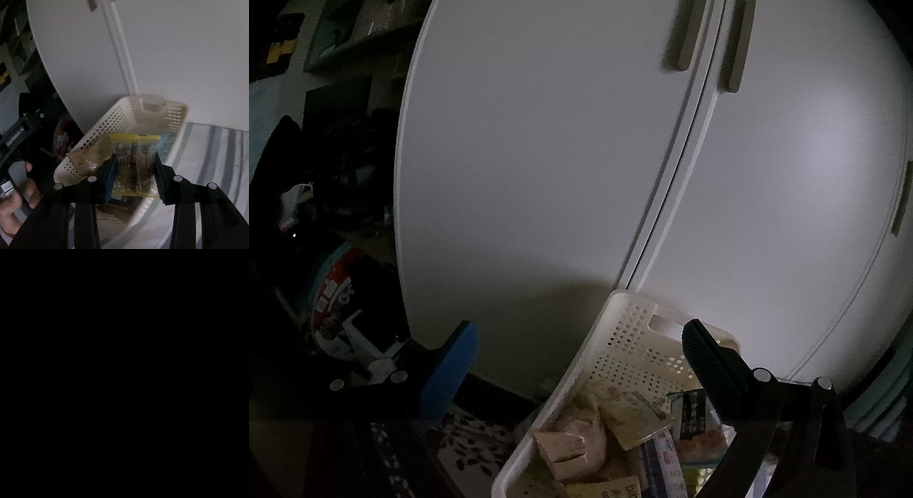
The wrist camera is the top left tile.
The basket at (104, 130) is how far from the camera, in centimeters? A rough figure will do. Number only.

31

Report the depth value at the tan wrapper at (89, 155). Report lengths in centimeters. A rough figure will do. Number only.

24

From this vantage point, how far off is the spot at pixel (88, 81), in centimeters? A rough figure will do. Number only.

40

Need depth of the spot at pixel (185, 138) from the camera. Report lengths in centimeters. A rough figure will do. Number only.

30

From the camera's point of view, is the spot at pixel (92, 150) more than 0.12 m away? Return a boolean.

true

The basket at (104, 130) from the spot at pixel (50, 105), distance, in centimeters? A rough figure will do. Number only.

75

